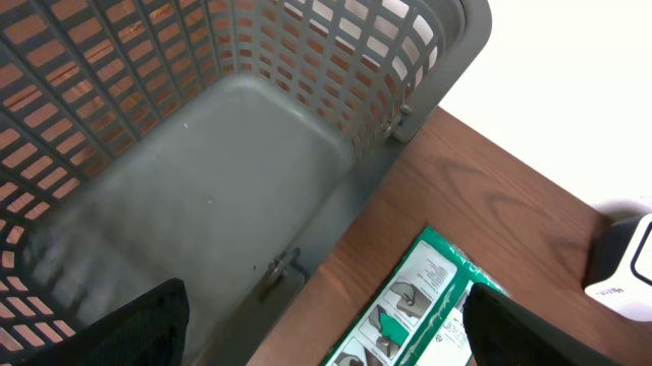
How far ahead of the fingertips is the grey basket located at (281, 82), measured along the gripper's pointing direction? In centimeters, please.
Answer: Roughly 41.4 cm
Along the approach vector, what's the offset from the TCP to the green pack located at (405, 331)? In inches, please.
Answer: Roughly 8.0 in
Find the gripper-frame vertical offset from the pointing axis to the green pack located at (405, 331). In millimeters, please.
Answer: 260 mm down
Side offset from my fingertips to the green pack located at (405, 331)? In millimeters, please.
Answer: 92 mm to the right
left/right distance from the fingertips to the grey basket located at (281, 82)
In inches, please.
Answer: 2.6 in to the left
